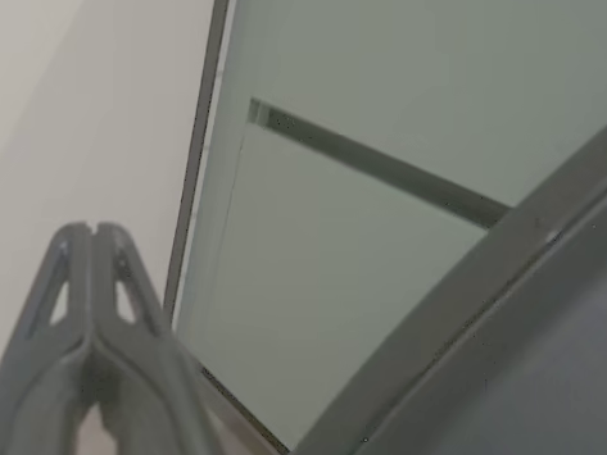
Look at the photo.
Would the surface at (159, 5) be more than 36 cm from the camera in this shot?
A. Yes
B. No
A
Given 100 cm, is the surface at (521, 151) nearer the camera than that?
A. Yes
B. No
A
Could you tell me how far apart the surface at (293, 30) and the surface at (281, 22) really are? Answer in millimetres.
19 mm
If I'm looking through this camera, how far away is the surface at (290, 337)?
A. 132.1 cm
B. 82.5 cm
B
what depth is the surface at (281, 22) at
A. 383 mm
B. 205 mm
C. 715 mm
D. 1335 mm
C
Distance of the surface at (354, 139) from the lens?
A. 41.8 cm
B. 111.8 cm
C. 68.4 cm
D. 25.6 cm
C
